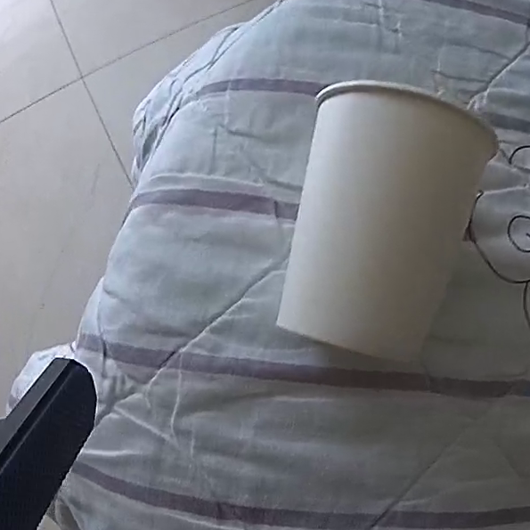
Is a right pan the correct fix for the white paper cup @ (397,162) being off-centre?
yes
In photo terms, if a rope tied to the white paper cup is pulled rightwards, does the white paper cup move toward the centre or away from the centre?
away from the centre
